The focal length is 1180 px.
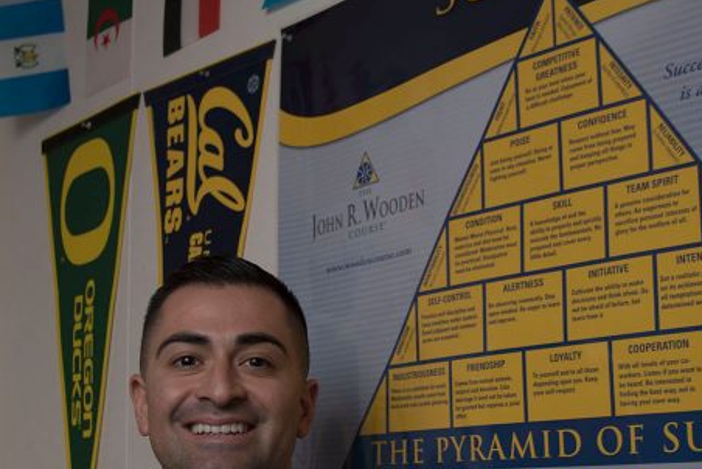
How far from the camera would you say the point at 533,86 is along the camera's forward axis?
1.69 metres

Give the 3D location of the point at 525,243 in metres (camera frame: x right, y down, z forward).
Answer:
(0.25, 0.01, 1.65)

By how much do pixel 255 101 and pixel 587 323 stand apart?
3.07 ft

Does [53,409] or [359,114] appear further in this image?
[53,409]

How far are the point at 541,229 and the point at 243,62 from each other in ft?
2.88

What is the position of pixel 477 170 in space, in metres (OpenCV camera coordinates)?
(0.19, -0.10, 1.76)

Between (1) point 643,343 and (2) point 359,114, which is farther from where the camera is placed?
(2) point 359,114

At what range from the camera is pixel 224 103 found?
2338mm

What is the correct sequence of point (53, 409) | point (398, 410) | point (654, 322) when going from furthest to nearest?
point (53, 409), point (398, 410), point (654, 322)

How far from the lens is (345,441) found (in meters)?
1.94

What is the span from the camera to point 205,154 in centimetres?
237

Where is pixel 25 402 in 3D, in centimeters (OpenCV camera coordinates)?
(-80, 42, 299)

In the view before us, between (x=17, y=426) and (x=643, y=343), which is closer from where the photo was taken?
(x=643, y=343)

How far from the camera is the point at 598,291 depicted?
1.54 metres

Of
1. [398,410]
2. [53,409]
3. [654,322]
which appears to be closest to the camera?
[654,322]

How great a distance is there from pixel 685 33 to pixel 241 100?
3.34ft

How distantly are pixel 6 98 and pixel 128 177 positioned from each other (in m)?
0.58

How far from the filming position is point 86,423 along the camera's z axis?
2.69 m

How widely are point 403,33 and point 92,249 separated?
1103 millimetres

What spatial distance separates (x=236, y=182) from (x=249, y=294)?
1.99 ft

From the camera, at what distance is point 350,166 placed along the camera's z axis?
2.00m

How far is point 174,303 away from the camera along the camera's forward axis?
67.7 inches

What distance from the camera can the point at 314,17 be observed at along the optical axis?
213 centimetres
